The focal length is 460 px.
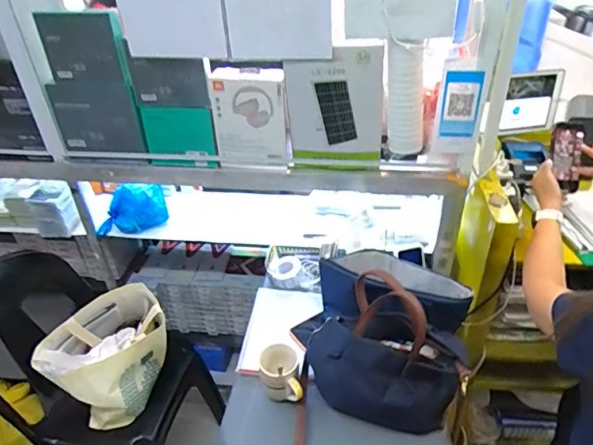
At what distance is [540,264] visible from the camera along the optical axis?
904 mm

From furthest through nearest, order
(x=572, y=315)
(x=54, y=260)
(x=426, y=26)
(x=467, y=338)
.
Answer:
(x=54, y=260) > (x=467, y=338) > (x=426, y=26) > (x=572, y=315)

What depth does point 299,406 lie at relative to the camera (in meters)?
0.922

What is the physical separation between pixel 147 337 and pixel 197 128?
526 mm

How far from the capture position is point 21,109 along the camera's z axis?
3.606 feet

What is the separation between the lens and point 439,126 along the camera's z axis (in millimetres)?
991

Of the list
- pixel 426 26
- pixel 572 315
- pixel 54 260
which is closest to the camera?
pixel 572 315

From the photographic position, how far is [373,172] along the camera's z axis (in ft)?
3.614

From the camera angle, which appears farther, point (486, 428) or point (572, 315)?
point (486, 428)

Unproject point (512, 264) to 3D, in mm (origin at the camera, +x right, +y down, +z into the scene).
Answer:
(482, 94, 1007)

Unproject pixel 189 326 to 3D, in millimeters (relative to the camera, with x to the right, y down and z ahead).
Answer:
(-363, 354, 1591)

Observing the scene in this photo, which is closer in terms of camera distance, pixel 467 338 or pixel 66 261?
pixel 467 338

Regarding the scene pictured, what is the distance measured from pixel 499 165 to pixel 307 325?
61.9cm

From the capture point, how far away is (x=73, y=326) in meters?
1.192

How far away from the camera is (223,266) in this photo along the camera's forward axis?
62.15 inches

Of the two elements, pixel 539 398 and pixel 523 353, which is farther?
pixel 539 398

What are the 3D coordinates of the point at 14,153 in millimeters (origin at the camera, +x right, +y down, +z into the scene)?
(-687, -169, 1154)

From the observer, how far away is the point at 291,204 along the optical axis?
55.15 inches

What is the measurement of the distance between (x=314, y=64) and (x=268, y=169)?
281 mm

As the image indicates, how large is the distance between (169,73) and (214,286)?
70.4cm

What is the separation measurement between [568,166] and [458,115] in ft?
1.002

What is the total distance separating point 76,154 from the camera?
3.782 feet

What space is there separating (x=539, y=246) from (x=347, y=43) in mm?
574
